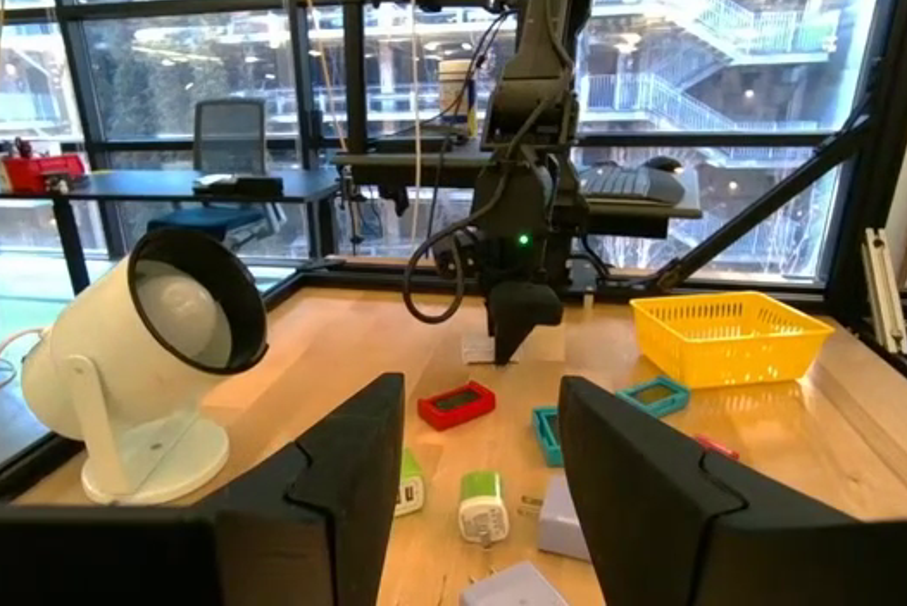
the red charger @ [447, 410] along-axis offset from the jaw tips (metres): 0.322
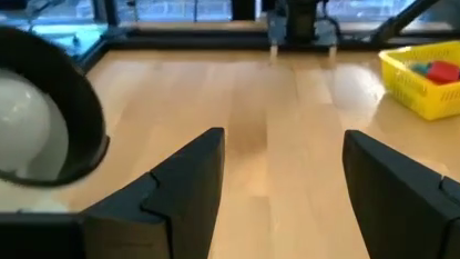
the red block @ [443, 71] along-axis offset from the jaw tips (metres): 0.354
